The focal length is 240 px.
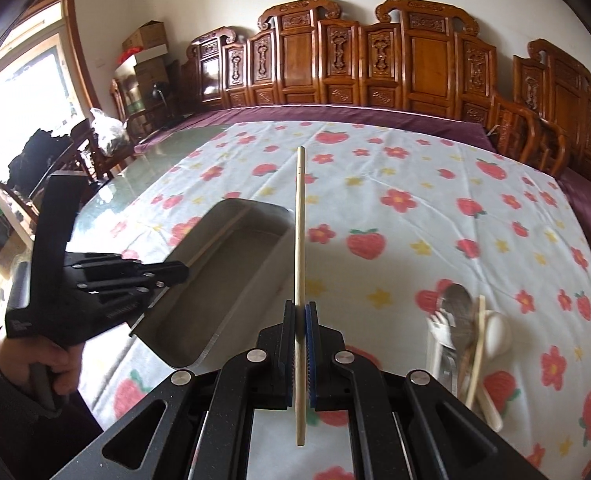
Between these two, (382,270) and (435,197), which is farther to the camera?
(435,197)

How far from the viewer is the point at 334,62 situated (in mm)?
1010

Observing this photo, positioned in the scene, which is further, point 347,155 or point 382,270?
point 347,155

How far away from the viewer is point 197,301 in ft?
0.885

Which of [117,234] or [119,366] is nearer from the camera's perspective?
[119,366]

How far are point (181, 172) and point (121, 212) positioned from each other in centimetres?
18.3

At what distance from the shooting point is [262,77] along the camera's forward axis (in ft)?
4.042

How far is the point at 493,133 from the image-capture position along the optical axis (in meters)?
0.705

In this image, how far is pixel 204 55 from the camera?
4.247 ft

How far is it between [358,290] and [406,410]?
19.6 cm

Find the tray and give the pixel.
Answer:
[184,350]

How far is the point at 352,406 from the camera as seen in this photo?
5.9cm

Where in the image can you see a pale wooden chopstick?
[300,228]

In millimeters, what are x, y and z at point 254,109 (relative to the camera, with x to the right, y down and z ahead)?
(-243, -780, 1278)

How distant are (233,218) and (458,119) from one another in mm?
1156

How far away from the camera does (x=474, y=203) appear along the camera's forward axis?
1.038 ft

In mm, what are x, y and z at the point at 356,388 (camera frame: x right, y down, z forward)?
(18, 45, 62)

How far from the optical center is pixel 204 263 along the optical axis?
1.017ft

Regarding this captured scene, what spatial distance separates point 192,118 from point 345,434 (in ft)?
6.118
